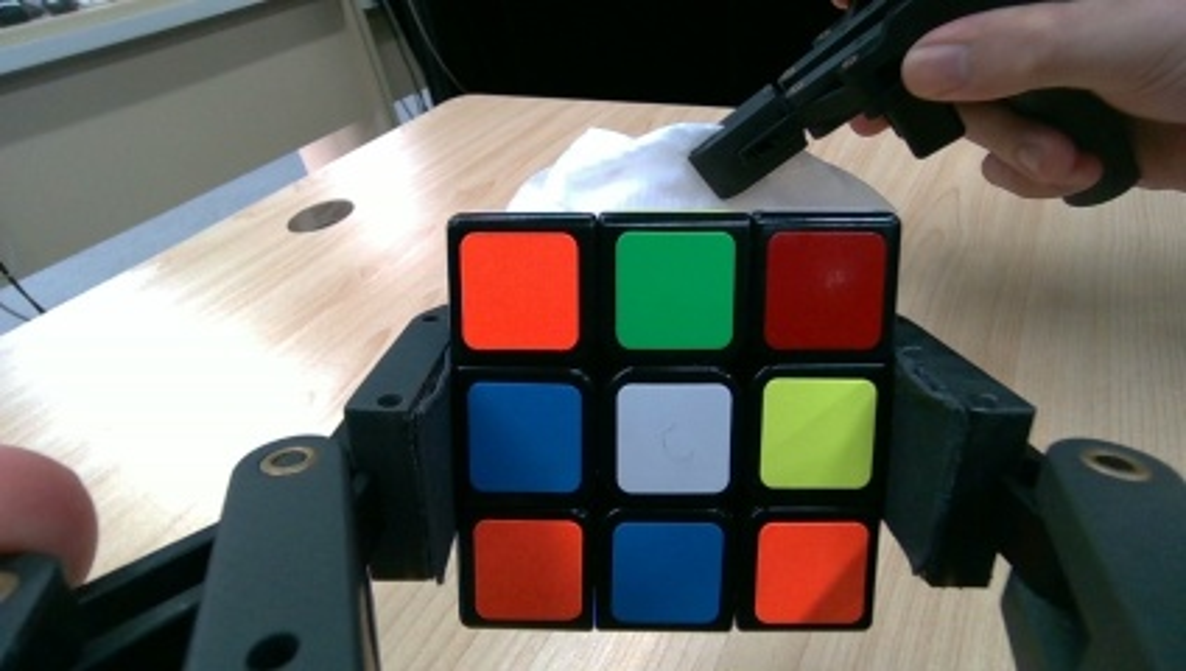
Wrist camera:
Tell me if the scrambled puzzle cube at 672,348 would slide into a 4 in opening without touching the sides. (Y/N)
Y

